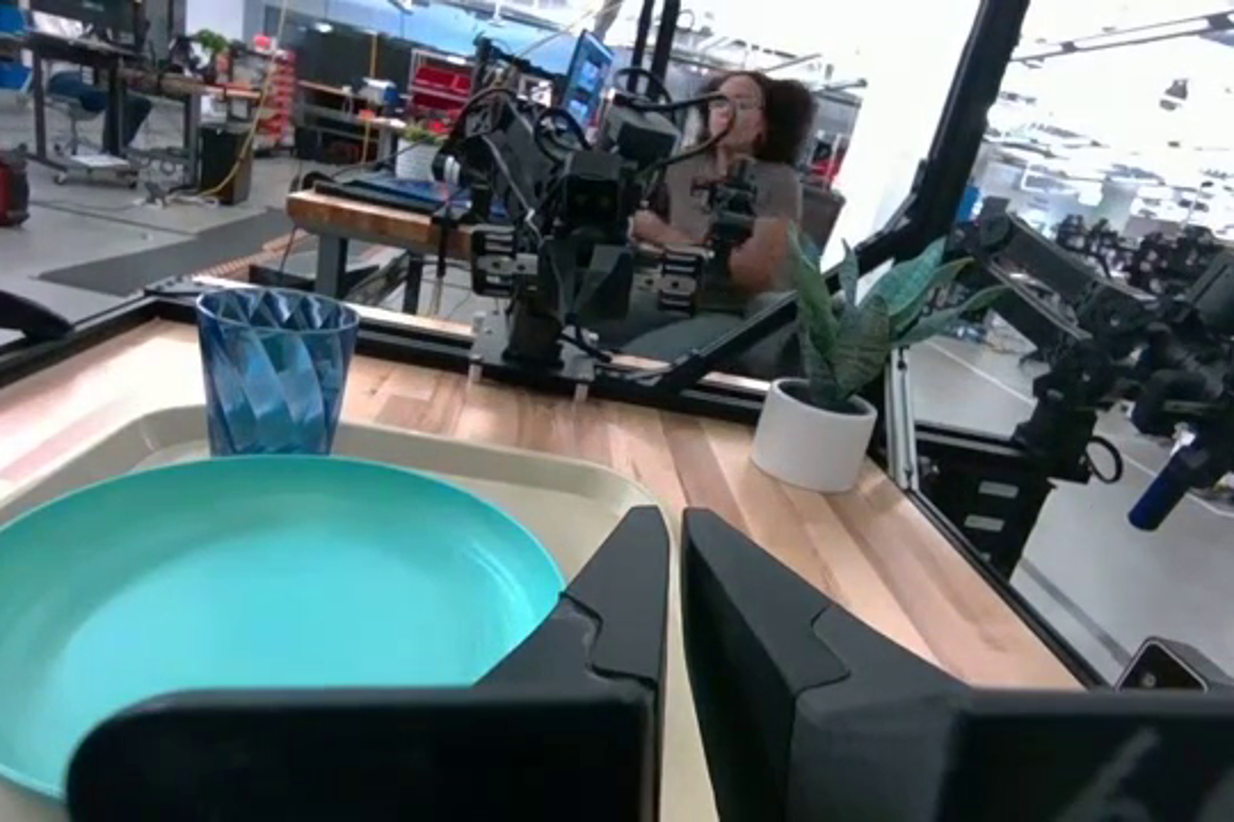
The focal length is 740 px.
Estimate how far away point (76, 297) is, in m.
2.918
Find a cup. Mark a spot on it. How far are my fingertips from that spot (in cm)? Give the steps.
Where the fingertips would meet: pixel (690, 546), depth ≈ 11.0 cm
Cup: pixel (279, 332), depth ≈ 41.9 cm
Forward = object depth - fingertip depth = 41.9 - 11.0 = 30.9 cm
Right of the fingertips ≈ -20.4 cm
Down from the fingertips ≈ -6.7 cm
Total distance = √(forward² + right² + down²) = √(30.9² + (-20.4)² + (-6.7)²) = 37.6 cm
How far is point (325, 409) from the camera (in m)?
0.456
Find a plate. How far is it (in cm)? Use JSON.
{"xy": [238, 571], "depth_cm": 37.3}
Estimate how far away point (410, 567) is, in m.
0.416
